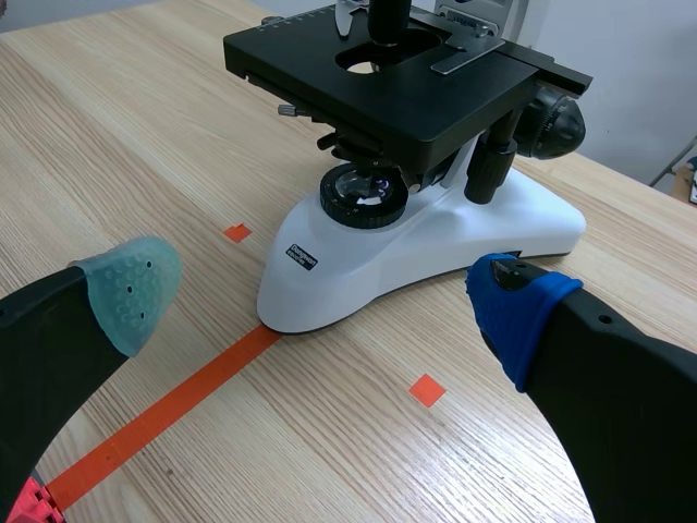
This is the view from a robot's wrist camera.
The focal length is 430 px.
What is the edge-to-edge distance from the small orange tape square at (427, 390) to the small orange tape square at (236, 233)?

Roughly 198 mm

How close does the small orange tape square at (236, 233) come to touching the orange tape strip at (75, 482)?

Roughly 96 mm

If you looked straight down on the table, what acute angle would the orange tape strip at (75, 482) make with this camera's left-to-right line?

Roughly 47°

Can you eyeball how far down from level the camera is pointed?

Roughly 48°

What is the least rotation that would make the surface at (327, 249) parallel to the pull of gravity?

Roughly 65°

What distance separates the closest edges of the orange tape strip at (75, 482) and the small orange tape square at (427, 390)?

Roughly 104 mm

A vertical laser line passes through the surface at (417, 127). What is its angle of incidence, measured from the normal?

Roughly 2°

